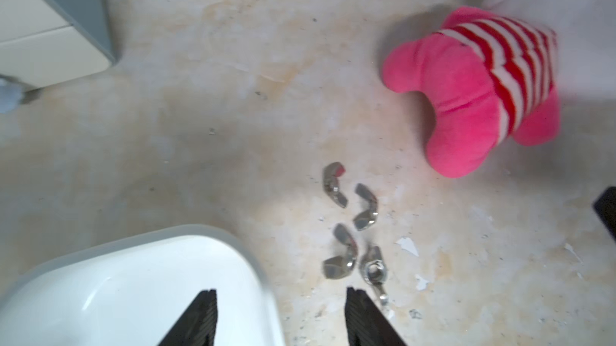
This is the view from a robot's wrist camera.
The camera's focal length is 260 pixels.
sideways + vertical offset from gripper axis to the pink plush toy at [565, 35]
Answer in a sentence. Answer: The horizontal and vertical correction to target the pink plush toy at [565, 35] is 0.188 metres right and 0.079 metres up.
After going 0.08 metres forward, am I still short of the pink plush toy at [565, 35]? Answer: Yes
